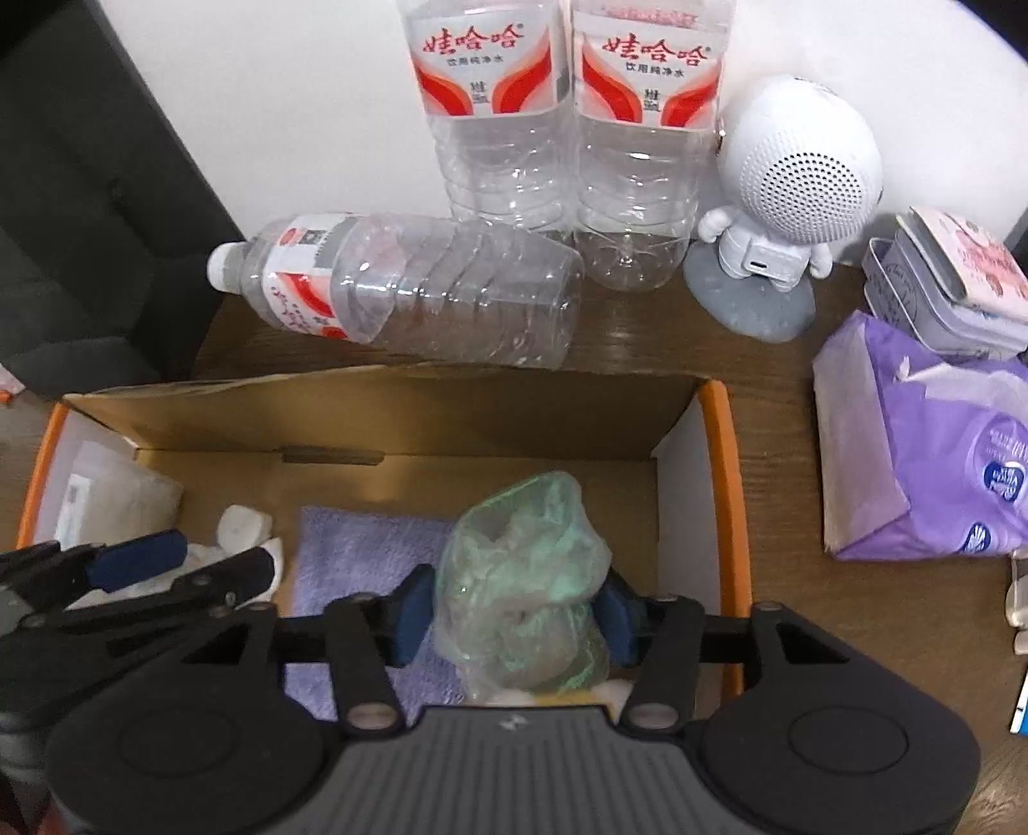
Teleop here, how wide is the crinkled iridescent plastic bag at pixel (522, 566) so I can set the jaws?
Maybe 42 mm.
